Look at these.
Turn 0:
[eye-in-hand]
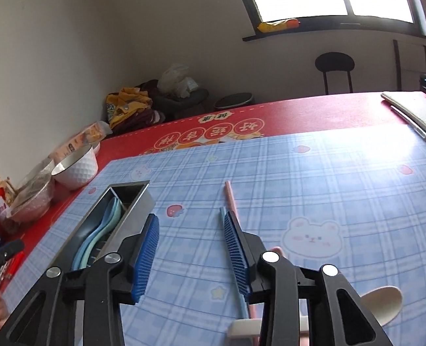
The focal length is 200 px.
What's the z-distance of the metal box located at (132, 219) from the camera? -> Around 252 millimeters.
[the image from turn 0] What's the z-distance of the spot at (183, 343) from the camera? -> Around 130 millimeters.
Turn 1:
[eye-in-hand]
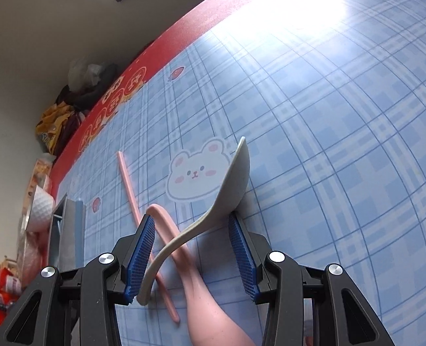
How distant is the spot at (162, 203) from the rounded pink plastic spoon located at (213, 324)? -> Around 114 millimeters.
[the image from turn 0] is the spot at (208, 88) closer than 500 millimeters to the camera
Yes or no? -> No.
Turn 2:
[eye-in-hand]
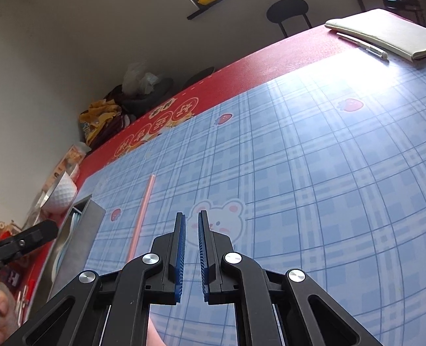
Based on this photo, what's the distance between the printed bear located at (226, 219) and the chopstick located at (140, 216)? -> Around 127 millimeters.
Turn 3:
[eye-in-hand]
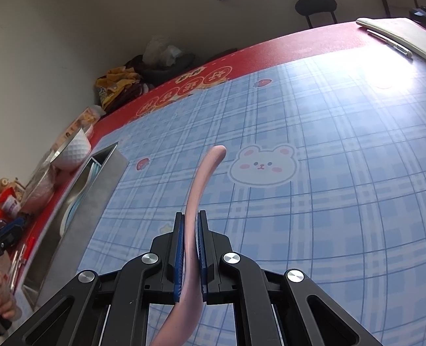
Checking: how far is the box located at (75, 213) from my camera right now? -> Around 215 millimeters.
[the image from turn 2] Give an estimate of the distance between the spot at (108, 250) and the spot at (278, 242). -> Around 225 millimeters.
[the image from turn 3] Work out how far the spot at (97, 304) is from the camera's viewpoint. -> Around 56 millimeters.
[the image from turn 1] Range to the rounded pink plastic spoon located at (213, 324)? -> Around 88 millimeters.
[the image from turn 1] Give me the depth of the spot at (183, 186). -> Around 169 millimeters.
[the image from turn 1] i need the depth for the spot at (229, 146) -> Around 155 millimeters.
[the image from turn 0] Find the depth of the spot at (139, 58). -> Around 1202 millimeters.
